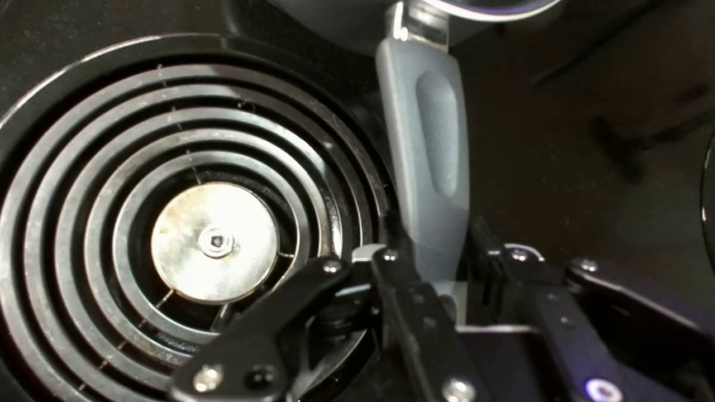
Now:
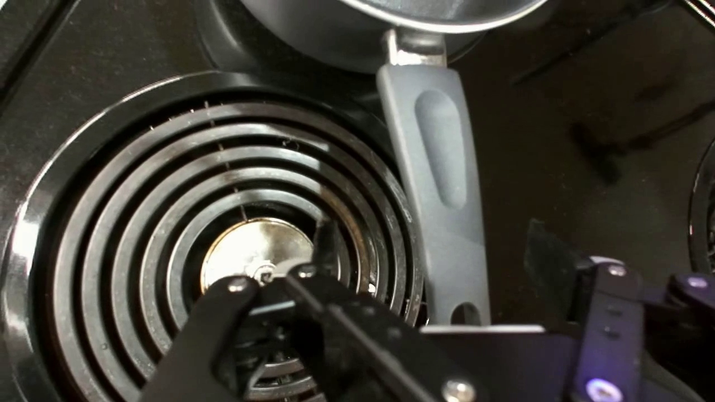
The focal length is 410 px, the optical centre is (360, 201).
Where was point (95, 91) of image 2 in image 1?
[48, 55]
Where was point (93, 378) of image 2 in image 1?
[31, 337]
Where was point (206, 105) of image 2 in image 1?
[159, 67]
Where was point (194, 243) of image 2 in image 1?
[142, 204]
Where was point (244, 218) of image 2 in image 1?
[198, 180]
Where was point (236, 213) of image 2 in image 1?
[188, 175]
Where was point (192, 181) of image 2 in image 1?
[141, 141]
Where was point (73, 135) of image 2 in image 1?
[25, 97]
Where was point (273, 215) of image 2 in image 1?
[228, 179]
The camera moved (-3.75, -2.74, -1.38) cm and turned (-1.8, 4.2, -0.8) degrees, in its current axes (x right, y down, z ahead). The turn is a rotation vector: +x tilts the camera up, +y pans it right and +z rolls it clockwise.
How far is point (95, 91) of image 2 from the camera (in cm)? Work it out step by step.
Same point in image 1: (48, 55)
Lens distortion: small
With the camera's turn undone = (48, 55) rotated by (1.8, -4.2, 0.8) degrees = (-4, 26)
Shift in x = -4 − 95 = -99 px
Pixels from centre = -4 − 360 = -364 px
Depth = (focal length × move right − pixels from centre × move ahead) / shift = (410 × (-3.75) − (-364) × (-1.38)) / (-99) = (-1537.5 − 502.32) / (-99) = -2039.82 / (-99) = 20.6 cm
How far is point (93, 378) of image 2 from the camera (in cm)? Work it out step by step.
Same point in image 1: (31, 337)
Lens distortion: small
With the camera's turn undone = (31, 337) rotated by (1.8, -4.2, 0.8) degrees = (-20, 326)
Shift in x = -20 − 93 = -113 px
Pixels from centre = -20 − 360 = -380 px
Depth = (focal length × move right − pixels from centre × move ahead) / shift = (410 × (-3.75) − (-380) × (-1.38)) / (-113) = (-1537.5 − 524.4) / (-113) = -2061.9 / (-113) = 18.2 cm
